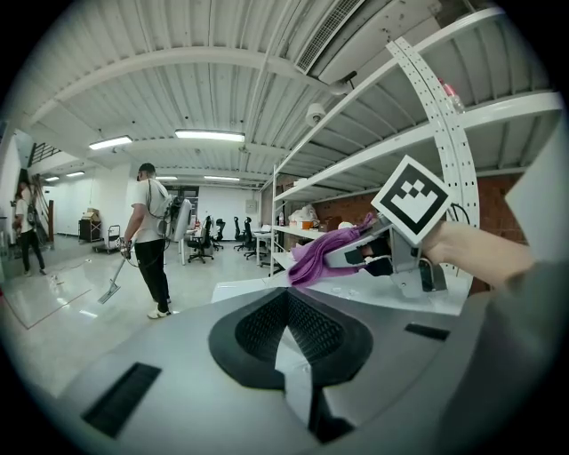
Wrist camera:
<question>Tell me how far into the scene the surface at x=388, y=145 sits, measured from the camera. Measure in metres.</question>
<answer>about 0.417 m</answer>
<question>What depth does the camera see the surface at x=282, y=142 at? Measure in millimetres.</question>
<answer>about 2890 mm</answer>
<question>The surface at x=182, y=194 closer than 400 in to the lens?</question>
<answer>yes</answer>
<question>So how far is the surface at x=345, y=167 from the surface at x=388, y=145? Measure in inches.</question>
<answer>about 10.5 in</answer>
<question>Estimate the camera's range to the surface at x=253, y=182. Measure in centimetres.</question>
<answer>about 507.4 cm</answer>
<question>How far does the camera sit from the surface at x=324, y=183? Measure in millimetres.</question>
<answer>about 1110 mm</answer>
